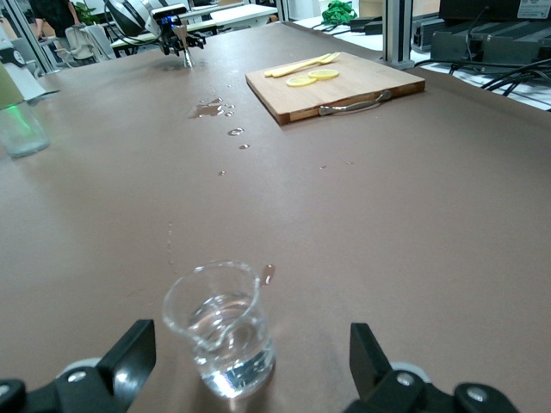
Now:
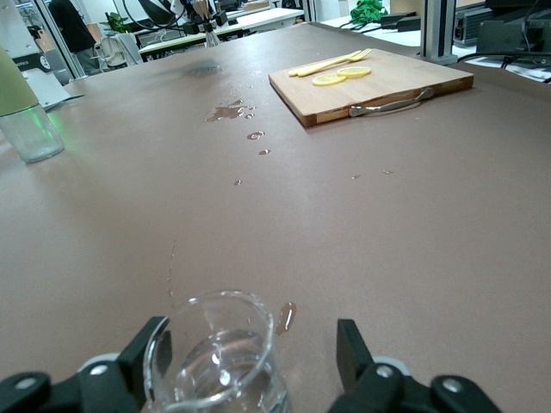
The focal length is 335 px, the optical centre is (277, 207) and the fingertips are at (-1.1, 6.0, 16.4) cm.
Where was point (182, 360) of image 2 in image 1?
[190, 316]
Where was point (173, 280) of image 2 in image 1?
[172, 252]
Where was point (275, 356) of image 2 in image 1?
[260, 305]
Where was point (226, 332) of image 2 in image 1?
[223, 294]
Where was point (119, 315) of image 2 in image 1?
[128, 281]
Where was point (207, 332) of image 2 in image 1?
[208, 294]
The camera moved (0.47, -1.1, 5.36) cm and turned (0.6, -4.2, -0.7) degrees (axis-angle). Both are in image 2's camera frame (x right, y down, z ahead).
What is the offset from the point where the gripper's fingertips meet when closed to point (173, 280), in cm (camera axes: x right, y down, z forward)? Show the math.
Match in image 1: (172, 252)
Lens distortion: small
Corrected for the turn = (172, 252) rotated by (-0.6, 4.2, 0.7) degrees = (198, 254)
Shift in y = 254 - 280 = -26 px
Pixels from centre = 254 - 207 = 47 px
Depth = (focal length × move down - pixels from centre × move ahead) / shift = (335 × (-1.1) - 47 × 5.36) / (-26) = (-368.5 - 251.92) / (-26) = -620.42 / (-26) = 23.9 cm
Right of the camera = (x - centre x) × depth / focal length = (173 - 277) × 23.9 / 335 = -7.4 cm
Down from the camera = (y - centre y) × depth / focal length = (280 - 207) × 23.9 / 335 = 5.2 cm
From the fingertips = (right, down, depth) - fingertips = (-7.4, 5.2, 23.9) - (-1.1, 6.0, 16.4) = (-6.3, -0.8, 7.5) cm
Would the fingertips close on that exact spot? no
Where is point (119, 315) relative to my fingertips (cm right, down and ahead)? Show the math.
Match in image 1: (128, 281)
Lens distortion: small
Corrected for the turn = (128, 281) rotated by (-0.6, 4.2, 0.7) degrees = (155, 281)
Shift in x = 155 - 119 = 36 px
Pixels from centre = 155 - 277 = -122 px
Depth = (focal length × move right - pixels from centre × move ahead) / shift = (335 × 0.47 - (-122) × 5.36) / 36 = (157.45 - (-653.92)) / 36 = 811.37 / 36 = 22.5 cm
Right of the camera ≈ -10.8 cm
Down from the camera ≈ 7.3 cm
From the fingertips = (right, down, depth) - fingertips = (-10.8, 7.3, 22.5) - (-1.1, 6.0, 16.4) = (-9.7, 1.3, 6.1) cm
Would the fingertips close on that exact spot? no
